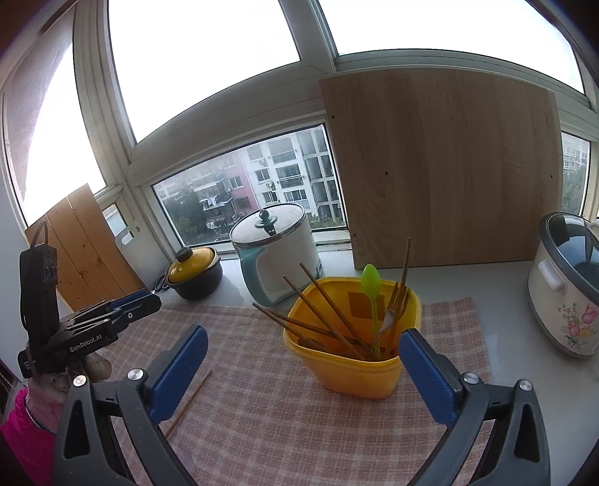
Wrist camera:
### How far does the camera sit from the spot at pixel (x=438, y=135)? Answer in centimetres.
I'd say 32.0 cm.

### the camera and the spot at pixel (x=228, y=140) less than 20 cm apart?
No

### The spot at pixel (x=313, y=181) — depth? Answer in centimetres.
I'd say 57.5 cm.

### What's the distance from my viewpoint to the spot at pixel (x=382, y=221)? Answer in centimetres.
The depth is 44.3 cm.

